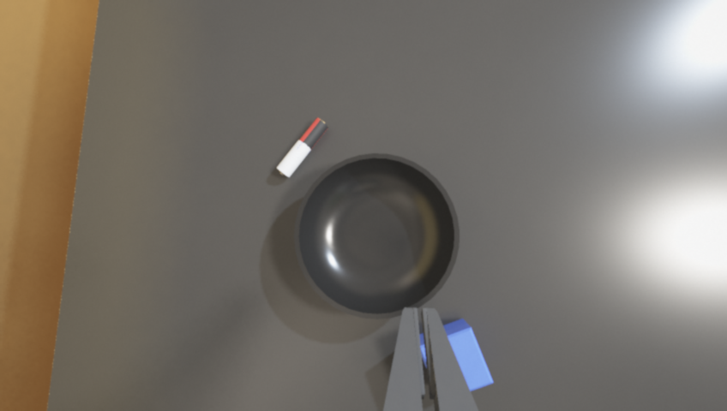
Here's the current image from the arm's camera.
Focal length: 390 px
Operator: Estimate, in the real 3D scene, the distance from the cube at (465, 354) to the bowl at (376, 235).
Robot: approximately 0.088 metres
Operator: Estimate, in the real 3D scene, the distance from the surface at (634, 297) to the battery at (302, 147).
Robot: approximately 0.230 metres
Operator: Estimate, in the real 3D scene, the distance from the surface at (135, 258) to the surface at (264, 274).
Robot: approximately 0.094 metres
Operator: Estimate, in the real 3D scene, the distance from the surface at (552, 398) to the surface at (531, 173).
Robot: approximately 0.140 metres
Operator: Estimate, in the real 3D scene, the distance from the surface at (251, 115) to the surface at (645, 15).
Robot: approximately 0.275 metres
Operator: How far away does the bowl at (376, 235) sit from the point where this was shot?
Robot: approximately 0.257 metres
